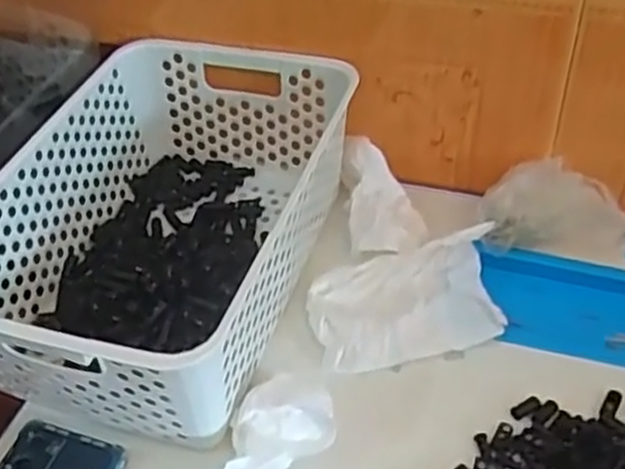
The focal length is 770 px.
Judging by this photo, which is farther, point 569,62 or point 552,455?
point 569,62

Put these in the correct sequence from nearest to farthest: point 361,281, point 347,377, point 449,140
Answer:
point 347,377
point 361,281
point 449,140

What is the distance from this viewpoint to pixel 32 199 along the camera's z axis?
0.564 metres

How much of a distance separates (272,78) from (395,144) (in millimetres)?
119

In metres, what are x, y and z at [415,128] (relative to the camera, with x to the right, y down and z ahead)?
(0.086, -0.089, 0.651)

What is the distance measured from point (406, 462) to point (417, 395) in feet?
0.172

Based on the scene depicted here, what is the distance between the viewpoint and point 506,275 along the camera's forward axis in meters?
0.636

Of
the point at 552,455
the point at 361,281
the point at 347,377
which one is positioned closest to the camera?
the point at 552,455

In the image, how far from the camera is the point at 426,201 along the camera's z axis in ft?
2.151

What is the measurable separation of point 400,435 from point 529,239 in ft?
0.645

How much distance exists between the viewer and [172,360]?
0.410m

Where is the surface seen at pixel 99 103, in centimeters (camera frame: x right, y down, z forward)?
(-17.8, -10.9, 63.6)

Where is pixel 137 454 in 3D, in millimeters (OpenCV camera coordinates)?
(-111, 139, 482)

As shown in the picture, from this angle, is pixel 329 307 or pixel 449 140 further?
pixel 449 140

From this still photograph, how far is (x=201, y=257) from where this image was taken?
23.23 inches

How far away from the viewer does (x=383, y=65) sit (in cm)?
62.1

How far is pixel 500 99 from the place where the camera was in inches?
23.97

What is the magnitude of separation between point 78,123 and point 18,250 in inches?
4.71

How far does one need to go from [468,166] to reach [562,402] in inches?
9.03

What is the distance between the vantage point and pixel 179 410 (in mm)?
451

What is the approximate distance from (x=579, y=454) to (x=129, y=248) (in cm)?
35.7

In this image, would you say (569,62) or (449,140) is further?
(449,140)

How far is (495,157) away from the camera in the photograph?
644mm
